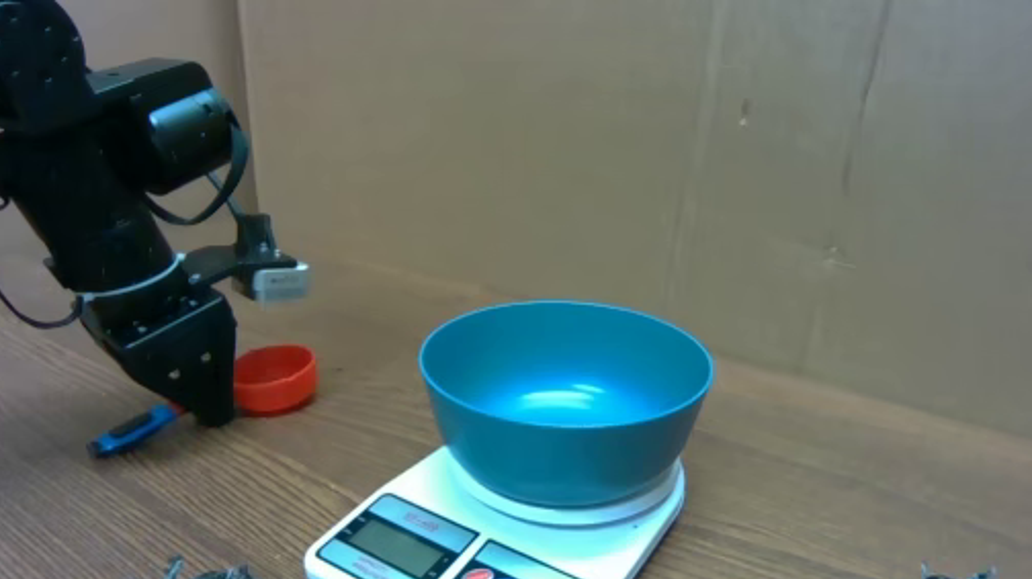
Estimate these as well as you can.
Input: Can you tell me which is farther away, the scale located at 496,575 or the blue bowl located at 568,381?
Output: blue bowl
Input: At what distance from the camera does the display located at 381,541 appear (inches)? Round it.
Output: 14
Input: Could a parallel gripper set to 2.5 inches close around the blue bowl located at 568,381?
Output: no
